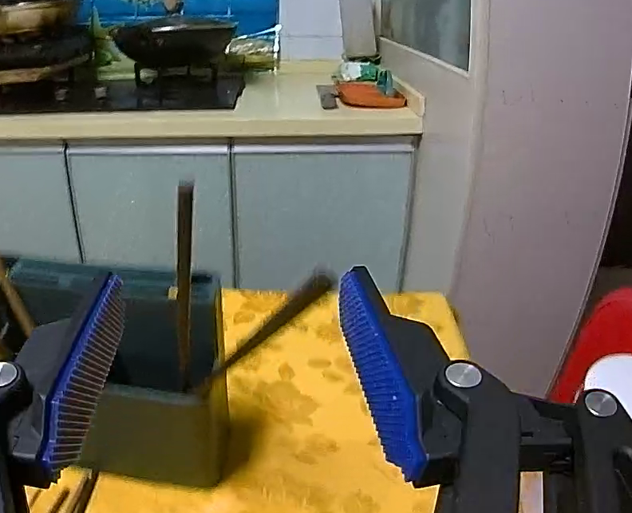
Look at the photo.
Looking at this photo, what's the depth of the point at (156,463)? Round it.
33 centimeters
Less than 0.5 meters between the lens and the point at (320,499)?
yes
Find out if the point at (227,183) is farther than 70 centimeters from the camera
yes
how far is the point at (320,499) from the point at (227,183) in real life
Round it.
75 centimeters
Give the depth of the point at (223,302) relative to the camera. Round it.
57 centimeters
